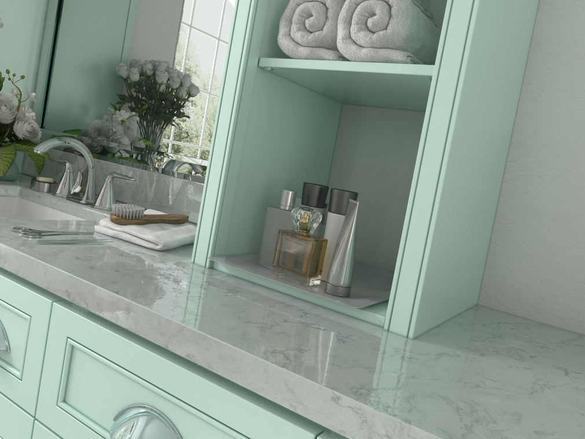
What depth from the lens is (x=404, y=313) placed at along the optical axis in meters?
0.84

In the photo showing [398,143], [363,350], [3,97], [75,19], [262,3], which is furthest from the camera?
[75,19]

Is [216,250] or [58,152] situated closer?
[216,250]

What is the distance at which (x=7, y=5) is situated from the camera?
2.02 meters

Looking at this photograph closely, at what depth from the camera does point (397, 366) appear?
70 cm

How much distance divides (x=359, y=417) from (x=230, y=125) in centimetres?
66

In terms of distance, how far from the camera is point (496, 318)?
1.10 metres

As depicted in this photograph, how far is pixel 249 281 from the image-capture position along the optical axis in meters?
1.03

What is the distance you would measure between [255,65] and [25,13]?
60.8 inches

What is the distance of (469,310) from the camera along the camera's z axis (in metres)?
1.13

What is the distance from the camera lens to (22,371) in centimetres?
94

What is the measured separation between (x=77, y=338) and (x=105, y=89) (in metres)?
1.35

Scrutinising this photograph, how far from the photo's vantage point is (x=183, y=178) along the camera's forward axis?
5.59 feet

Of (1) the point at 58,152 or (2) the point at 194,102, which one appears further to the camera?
(1) the point at 58,152

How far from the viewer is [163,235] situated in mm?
1182

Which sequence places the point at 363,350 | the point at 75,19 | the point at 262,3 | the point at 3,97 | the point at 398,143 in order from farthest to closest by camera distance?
1. the point at 75,19
2. the point at 3,97
3. the point at 398,143
4. the point at 262,3
5. the point at 363,350

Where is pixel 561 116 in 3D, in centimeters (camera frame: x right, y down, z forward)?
(59, -22, 111)

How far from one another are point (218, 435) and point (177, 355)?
0.44 ft

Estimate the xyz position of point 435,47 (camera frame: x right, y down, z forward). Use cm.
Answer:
(29, -35, 104)

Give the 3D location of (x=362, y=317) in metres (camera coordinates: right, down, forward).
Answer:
(0.12, 0.17, 0.90)

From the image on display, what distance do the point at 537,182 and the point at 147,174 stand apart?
1.24 m

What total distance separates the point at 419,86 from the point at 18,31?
6.01 ft

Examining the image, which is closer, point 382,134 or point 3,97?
point 382,134
